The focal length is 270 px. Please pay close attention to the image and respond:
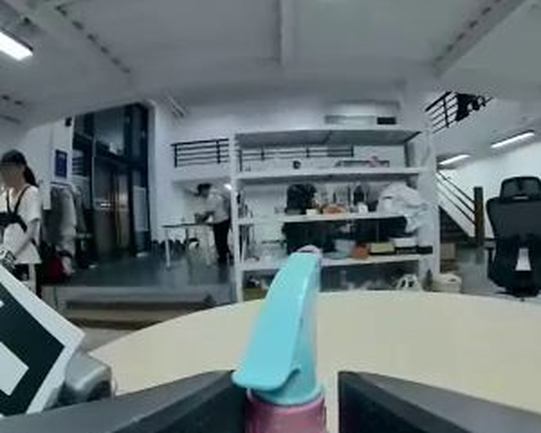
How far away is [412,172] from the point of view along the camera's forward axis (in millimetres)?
2517

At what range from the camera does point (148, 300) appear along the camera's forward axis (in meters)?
2.96

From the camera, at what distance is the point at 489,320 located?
0.45 m

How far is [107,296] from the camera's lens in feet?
9.97

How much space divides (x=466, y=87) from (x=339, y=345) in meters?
3.96

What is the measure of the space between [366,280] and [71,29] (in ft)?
12.78

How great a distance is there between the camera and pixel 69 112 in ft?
10.17

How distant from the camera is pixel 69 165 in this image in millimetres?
4179

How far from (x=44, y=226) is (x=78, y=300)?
4.343 feet

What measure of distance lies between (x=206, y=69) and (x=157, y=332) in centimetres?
318.4

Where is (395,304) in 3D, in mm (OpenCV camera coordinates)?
(325, 227, 644)

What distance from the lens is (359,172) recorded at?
248.1 cm

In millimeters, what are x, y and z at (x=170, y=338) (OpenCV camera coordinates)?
(-214, 254, 528)

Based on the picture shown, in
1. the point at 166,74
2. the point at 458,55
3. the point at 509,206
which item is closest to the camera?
the point at 509,206

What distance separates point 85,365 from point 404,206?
270.8 centimetres

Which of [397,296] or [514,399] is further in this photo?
[397,296]

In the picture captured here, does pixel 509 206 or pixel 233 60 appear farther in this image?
pixel 233 60

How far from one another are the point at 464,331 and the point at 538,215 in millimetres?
1731

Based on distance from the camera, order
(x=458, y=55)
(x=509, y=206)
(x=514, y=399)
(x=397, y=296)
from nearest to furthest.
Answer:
(x=514, y=399) → (x=397, y=296) → (x=509, y=206) → (x=458, y=55)

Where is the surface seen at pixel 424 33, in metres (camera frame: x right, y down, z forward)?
(1.584, -1.962, 2.341)

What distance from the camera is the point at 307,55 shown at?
9.536ft

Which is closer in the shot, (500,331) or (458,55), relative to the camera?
(500,331)

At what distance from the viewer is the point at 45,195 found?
342.7 centimetres
